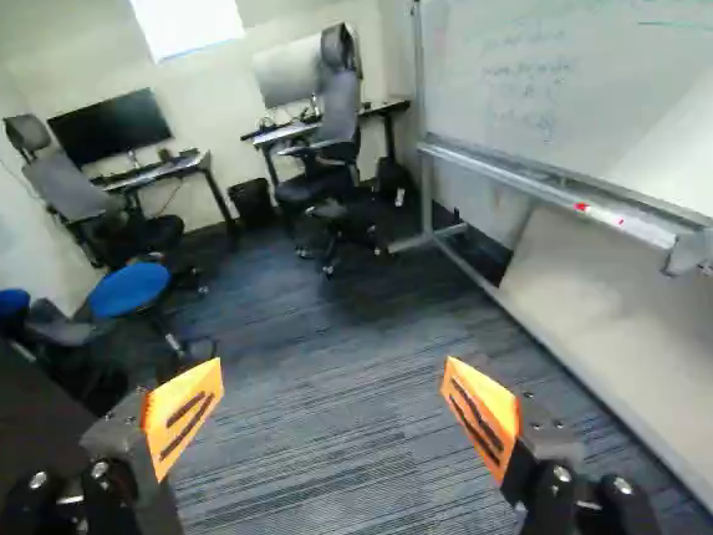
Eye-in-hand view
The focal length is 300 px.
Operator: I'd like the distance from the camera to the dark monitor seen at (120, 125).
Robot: about 229 centimetres
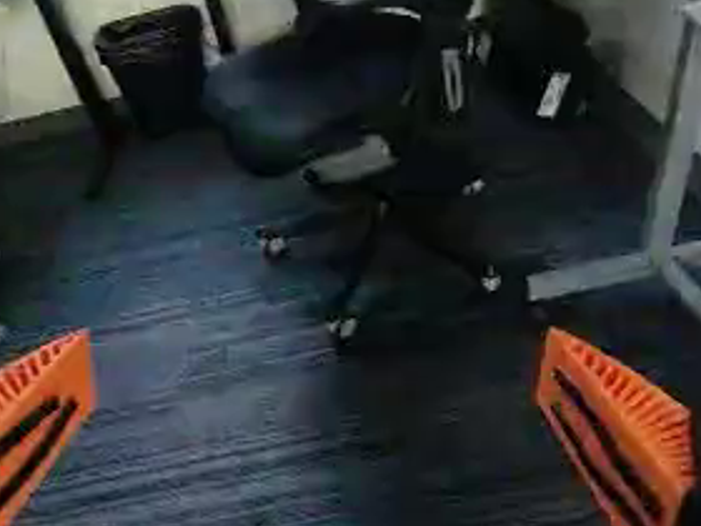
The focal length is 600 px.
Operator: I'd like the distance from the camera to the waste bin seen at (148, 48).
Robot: about 209 centimetres
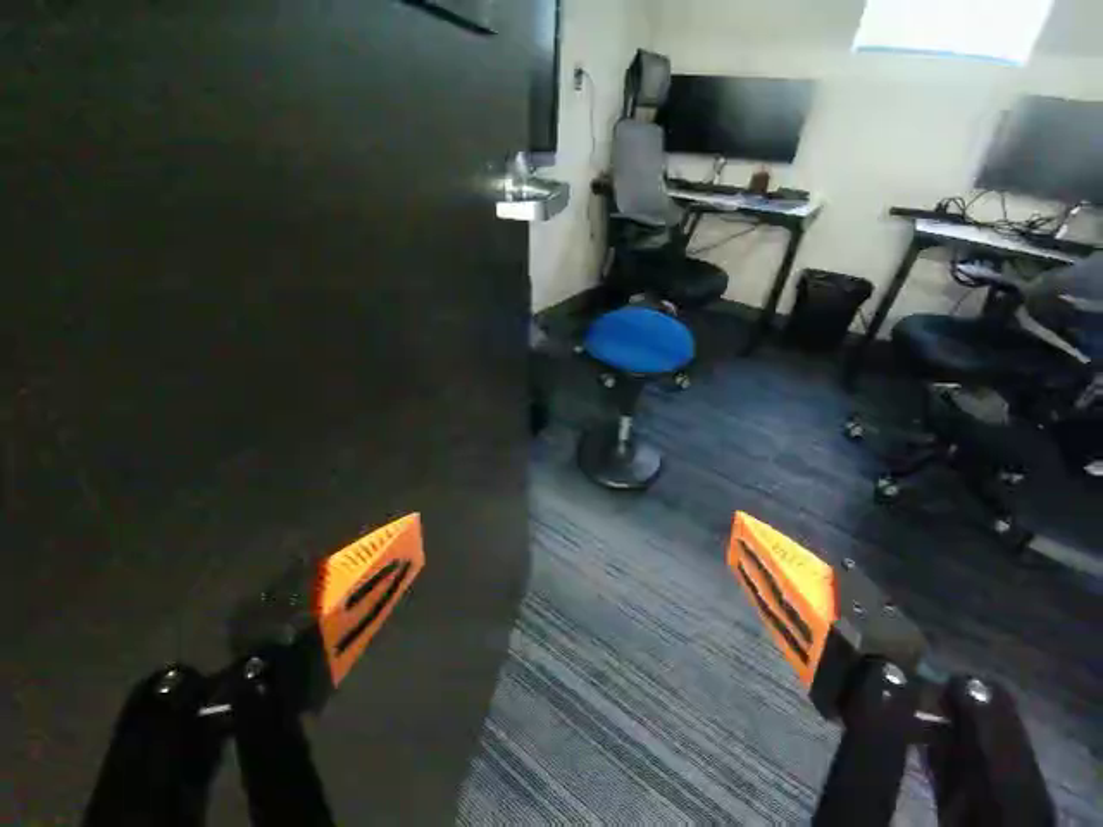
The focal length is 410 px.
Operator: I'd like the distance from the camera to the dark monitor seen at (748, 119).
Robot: about 217 centimetres
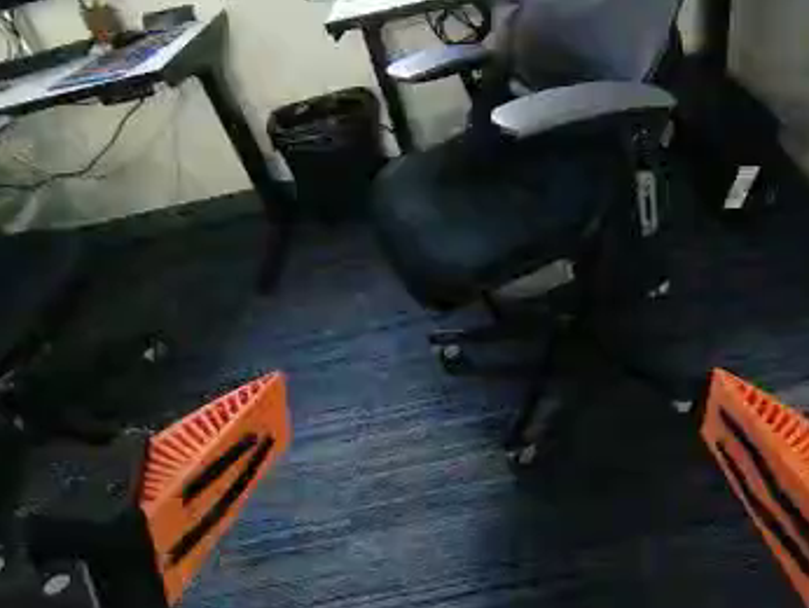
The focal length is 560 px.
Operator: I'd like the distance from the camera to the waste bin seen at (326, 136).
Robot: about 191 centimetres
